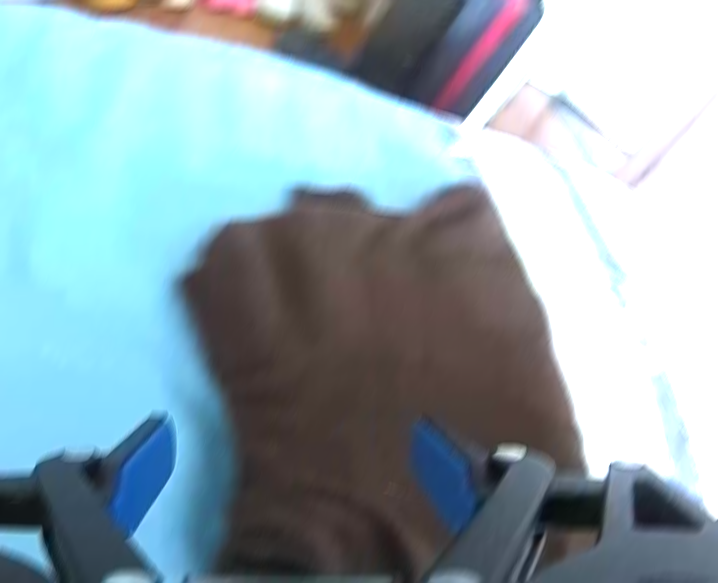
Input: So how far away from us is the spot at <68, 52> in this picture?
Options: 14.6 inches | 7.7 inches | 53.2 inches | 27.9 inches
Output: 14.6 inches
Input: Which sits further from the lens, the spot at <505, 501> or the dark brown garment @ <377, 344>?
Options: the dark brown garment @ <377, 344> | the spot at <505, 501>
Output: the dark brown garment @ <377, 344>
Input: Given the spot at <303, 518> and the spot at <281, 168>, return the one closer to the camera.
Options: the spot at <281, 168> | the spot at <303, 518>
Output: the spot at <303, 518>
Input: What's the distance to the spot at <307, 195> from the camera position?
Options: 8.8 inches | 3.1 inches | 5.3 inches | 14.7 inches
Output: 14.7 inches
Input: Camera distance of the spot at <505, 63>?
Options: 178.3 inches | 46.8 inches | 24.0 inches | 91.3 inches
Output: 46.8 inches
